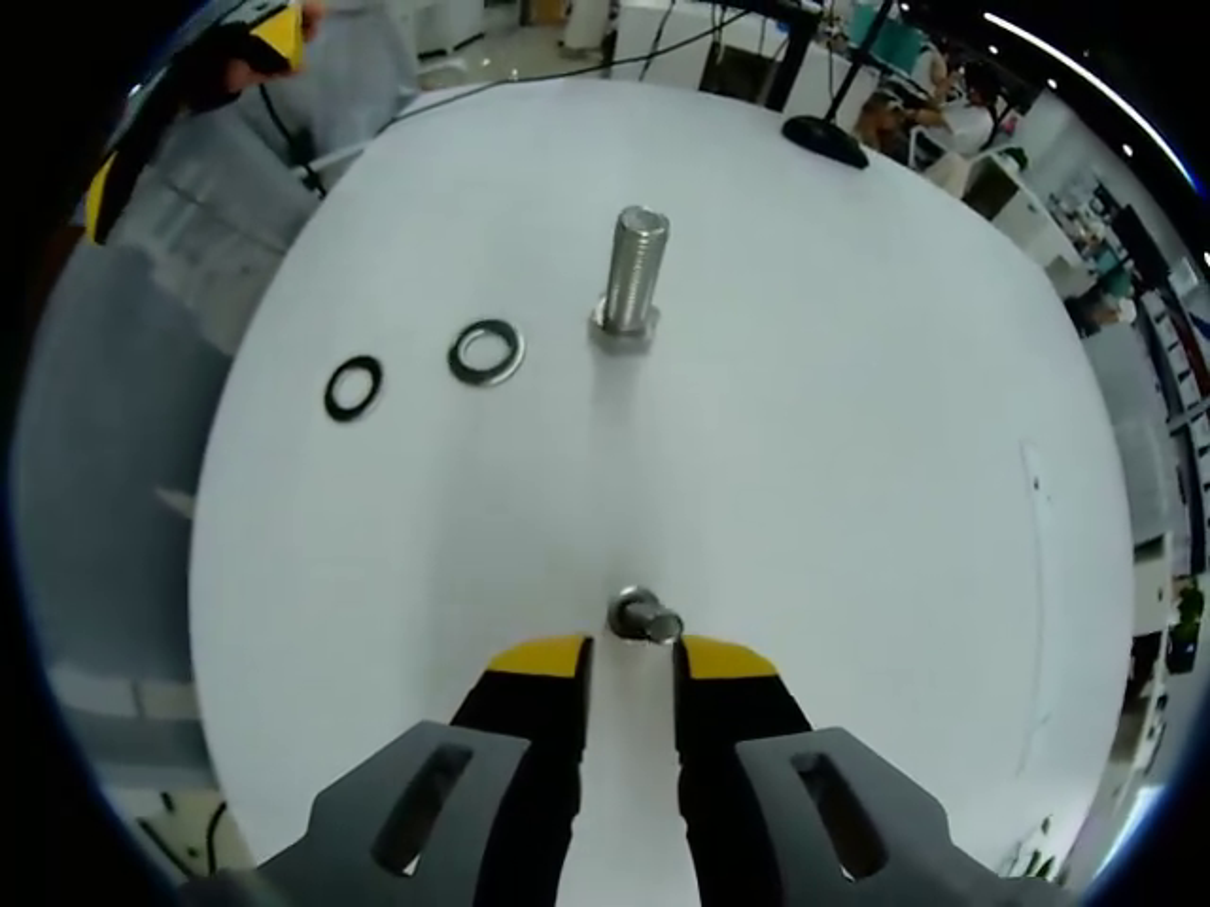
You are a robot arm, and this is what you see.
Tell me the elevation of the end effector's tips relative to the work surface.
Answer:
0.015 m
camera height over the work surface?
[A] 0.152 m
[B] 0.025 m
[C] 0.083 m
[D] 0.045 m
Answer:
[A]
